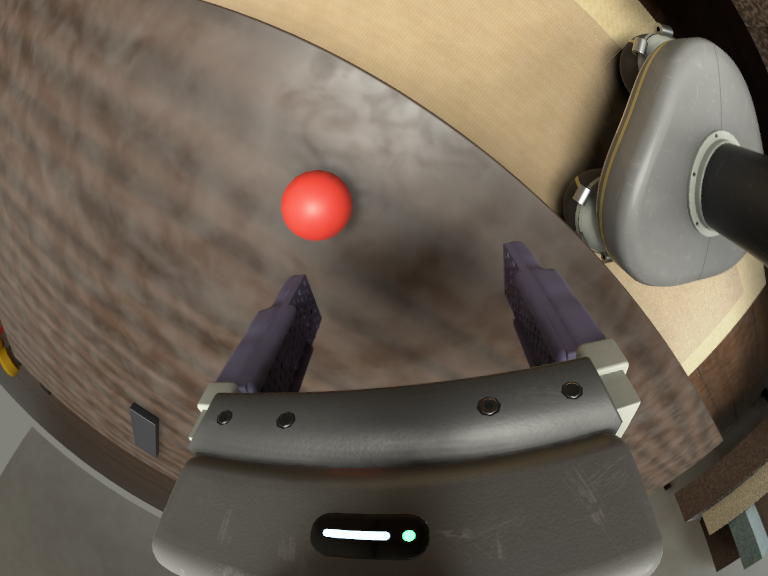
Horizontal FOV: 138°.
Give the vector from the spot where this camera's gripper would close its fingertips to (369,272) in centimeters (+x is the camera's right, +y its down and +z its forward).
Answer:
(-2.1, -0.9, 7.4)

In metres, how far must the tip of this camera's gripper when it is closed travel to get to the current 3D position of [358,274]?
0.08

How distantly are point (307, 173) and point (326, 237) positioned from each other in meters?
0.04

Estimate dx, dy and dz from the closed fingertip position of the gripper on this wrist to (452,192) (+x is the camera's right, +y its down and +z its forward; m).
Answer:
(0.033, -0.059, 0.041)

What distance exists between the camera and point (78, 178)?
0.19m

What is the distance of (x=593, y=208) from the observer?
18.95 inches

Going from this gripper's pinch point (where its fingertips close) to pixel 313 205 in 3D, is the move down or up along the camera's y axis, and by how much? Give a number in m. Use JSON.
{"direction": "up", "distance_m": 0.042}

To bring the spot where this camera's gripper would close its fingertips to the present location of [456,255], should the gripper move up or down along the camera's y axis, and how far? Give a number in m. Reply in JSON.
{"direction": "up", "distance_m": 0.020}

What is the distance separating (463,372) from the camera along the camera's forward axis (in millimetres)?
274

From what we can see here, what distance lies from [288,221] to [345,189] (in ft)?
0.12

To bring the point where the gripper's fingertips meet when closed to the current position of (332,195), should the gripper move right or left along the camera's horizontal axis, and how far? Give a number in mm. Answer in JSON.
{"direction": "left", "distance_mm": 39}

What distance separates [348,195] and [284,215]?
0.128 ft

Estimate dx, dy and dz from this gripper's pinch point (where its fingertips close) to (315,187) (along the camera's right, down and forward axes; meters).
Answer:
(-0.048, -0.053, 0.013)

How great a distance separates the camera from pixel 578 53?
0.45 m

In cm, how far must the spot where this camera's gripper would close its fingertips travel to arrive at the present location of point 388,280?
7.7

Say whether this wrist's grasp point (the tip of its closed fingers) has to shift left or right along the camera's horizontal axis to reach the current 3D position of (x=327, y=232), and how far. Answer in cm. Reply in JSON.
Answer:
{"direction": "left", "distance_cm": 4.3}

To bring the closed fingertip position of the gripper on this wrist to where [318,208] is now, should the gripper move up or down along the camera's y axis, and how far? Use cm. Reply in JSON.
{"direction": "up", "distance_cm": 4.1}

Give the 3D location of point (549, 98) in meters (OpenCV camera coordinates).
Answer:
(0.337, -0.386, 0.508)

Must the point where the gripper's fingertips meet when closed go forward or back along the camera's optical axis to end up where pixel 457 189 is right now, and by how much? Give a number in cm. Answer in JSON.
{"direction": "forward", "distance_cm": 3.9}

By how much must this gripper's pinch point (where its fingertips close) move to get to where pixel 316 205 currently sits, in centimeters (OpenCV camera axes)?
(-4.7, -4.2, 1.3)
